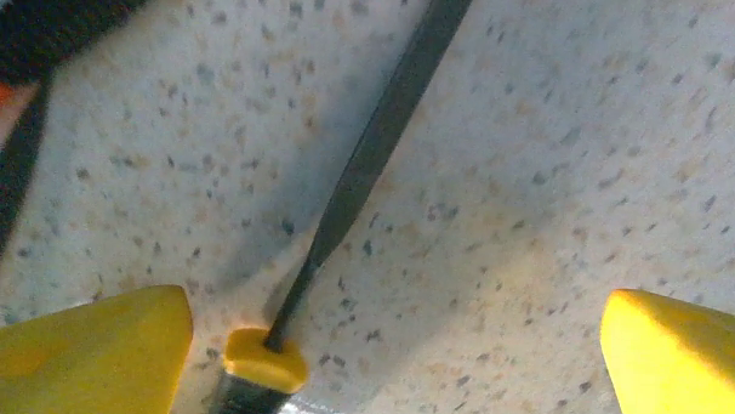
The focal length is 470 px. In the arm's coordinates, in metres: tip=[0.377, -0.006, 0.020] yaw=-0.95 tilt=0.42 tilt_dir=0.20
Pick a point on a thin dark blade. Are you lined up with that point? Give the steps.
Thin dark blade: pixel (388, 118)
Where the gripper would land: (387, 296)
Error right in the image ≈ 0.000 m
Error up in the image ≈ 0.038 m
Image right, in the arm's axes = (cos(yaw), sin(yaw)) = (cos(-0.95), sin(-0.95)) = (0.582, -0.813)
Image up, in the arm's axes = (-sin(yaw), cos(yaw)) = (0.813, 0.582)
Move = error right × image right + error up × image up = 0.000 × (0.582, -0.813) + 0.038 × (0.813, 0.582) = (0.031, 0.022) m
Target = tip + move = (0.377, -0.006) + (0.031, 0.022) = (0.408, 0.016) m
Length of the move = √(0.031² + 0.022²) = 0.038 m
Lined up (within 0.02 m)? 0.038 ≥ 0.02, so no
